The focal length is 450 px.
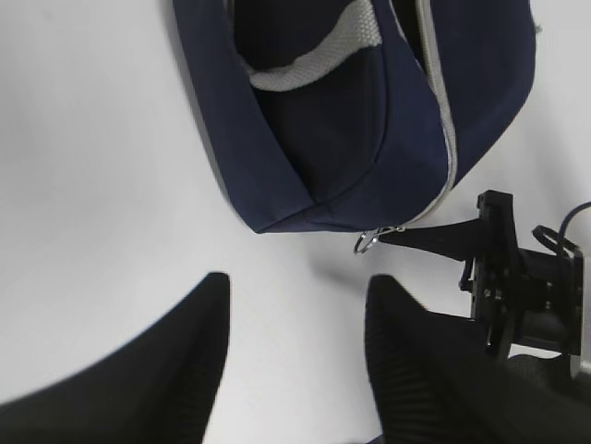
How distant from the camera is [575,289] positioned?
27.4 centimetres

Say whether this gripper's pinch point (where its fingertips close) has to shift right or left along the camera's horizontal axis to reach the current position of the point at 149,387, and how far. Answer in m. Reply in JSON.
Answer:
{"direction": "left", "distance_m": 0.024}

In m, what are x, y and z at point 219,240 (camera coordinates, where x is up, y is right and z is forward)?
(-0.028, -0.063, 0.375)

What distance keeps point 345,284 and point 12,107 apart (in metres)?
0.30

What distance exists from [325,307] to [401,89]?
0.846 feet

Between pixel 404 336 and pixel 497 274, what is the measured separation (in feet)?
0.74

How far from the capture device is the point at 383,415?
0.348 feet

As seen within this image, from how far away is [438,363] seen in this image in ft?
0.26

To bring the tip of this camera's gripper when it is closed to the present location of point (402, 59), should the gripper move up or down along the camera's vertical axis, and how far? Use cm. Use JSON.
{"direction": "up", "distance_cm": 9.0}

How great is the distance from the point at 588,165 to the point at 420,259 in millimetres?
282

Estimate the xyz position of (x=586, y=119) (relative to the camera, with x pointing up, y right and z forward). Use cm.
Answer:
(10.9, 36.5, 57.4)

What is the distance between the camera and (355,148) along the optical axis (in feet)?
0.68

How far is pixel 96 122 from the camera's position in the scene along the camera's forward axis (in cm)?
35.2

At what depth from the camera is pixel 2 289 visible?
312mm

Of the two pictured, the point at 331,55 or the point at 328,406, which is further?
the point at 328,406

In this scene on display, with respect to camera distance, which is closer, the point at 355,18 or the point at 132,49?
the point at 355,18

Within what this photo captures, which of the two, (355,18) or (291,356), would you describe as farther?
(291,356)

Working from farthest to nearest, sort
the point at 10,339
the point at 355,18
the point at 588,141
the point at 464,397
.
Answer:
the point at 588,141 > the point at 10,339 > the point at 355,18 > the point at 464,397

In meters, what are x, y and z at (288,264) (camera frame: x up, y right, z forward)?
(-0.050, -0.006, 0.394)

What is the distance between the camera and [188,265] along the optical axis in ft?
1.19

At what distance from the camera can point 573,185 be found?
21.50 inches

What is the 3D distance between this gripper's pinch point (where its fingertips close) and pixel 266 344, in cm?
27.0

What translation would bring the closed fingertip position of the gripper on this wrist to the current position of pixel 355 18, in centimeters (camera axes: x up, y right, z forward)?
(10.5, 2.1, 5.7)

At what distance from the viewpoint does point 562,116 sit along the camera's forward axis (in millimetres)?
558

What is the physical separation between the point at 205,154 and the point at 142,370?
12.61 inches

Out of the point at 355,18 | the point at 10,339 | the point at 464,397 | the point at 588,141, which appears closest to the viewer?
the point at 464,397

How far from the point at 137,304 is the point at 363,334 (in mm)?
197
